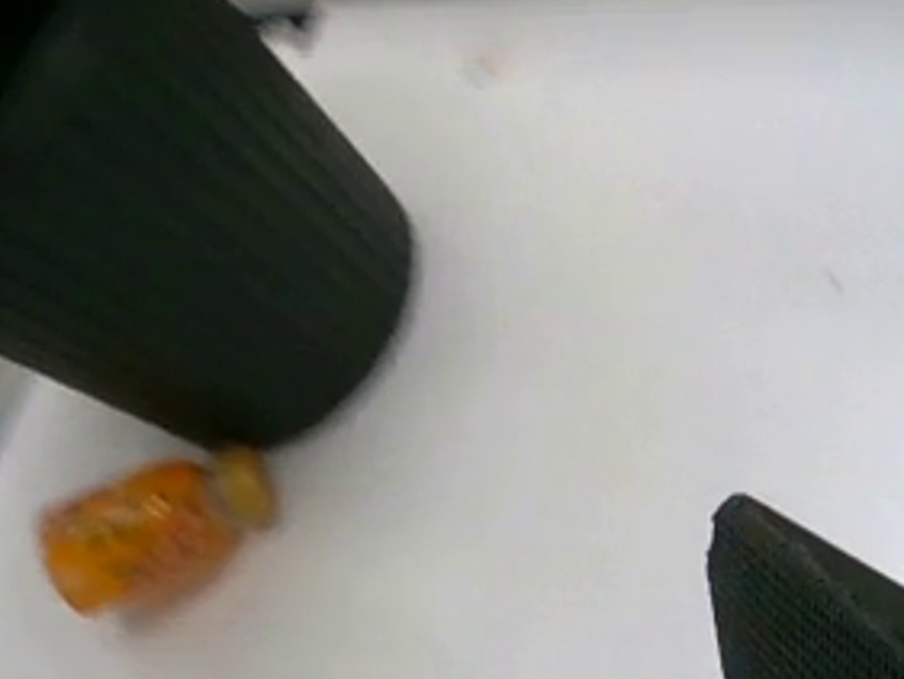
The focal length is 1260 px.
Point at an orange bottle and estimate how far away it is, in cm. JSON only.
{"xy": [143, 532], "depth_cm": 64.2}
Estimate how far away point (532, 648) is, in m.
0.559
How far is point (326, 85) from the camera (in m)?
0.799
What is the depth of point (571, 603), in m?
0.557
